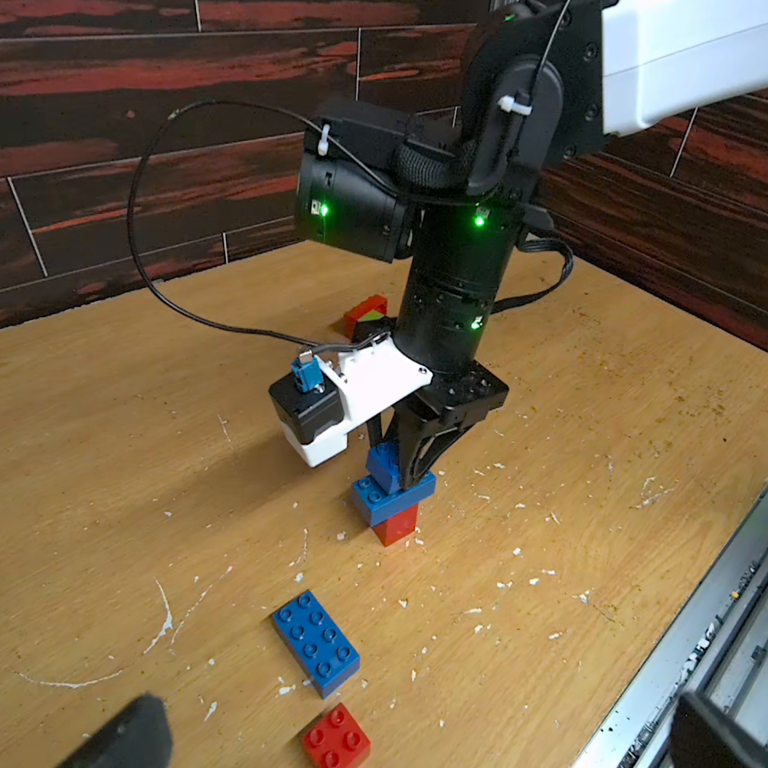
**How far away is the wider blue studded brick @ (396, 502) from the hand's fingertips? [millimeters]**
312mm from the fingertips.

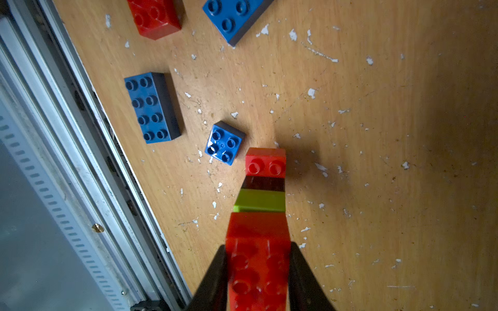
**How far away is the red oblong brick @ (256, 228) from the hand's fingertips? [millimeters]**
19mm from the fingertips.

